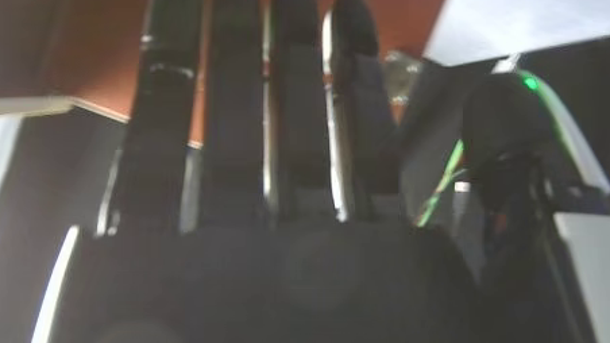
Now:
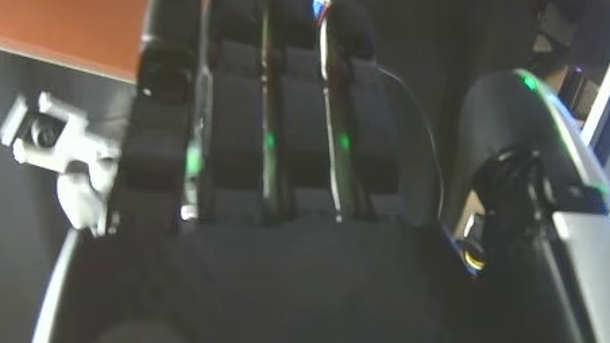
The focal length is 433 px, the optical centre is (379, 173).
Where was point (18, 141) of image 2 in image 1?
hidden
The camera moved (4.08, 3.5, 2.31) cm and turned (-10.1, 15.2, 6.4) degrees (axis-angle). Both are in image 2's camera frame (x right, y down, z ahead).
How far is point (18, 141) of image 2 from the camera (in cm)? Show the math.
Same point in image 1: hidden, so can't triangulate
Estimated depth ≈ 36.1 cm
